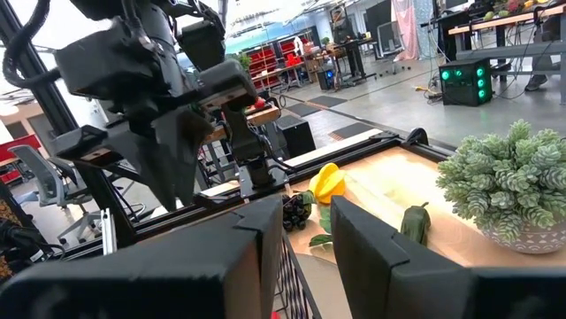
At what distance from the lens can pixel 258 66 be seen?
5171 mm

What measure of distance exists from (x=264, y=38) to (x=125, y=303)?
17.882 feet

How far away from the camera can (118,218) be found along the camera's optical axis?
0.68m

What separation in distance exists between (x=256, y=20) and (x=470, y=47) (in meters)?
3.28

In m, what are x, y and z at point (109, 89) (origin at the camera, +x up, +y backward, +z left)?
(0.057, -0.239, 0.143)

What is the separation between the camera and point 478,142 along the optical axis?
0.36 m

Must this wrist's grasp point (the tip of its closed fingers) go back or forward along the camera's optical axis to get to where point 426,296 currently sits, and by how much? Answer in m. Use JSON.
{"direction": "back", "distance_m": 0.058}

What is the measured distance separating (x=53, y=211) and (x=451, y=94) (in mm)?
4876

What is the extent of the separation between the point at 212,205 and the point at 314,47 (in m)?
4.98

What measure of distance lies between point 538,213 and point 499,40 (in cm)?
407.6

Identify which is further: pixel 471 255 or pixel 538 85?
pixel 538 85

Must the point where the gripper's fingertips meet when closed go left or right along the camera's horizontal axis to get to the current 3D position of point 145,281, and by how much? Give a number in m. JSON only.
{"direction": "left", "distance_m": 0.027}

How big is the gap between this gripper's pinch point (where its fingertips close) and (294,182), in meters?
0.63

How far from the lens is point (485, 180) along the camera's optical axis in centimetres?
32.7

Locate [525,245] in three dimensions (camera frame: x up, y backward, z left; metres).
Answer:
(-0.100, -0.329, -0.281)

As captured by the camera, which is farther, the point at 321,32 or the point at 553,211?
the point at 321,32

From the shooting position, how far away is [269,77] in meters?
5.21

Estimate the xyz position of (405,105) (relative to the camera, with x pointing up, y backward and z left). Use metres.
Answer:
(0.721, -3.933, -1.692)

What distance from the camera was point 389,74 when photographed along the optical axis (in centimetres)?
550.2

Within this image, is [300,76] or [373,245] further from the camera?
[300,76]

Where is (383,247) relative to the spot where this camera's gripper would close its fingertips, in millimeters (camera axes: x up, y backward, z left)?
(-2, 41, -14)

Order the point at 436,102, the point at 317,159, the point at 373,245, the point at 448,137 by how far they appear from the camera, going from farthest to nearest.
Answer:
the point at 436,102 > the point at 448,137 > the point at 317,159 > the point at 373,245

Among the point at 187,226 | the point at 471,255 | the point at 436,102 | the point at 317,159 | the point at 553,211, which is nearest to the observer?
the point at 553,211

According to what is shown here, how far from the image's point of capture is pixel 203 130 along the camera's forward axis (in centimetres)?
28.1

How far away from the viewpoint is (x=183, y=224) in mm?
715

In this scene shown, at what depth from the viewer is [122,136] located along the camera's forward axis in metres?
0.25

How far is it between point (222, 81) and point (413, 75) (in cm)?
553.5
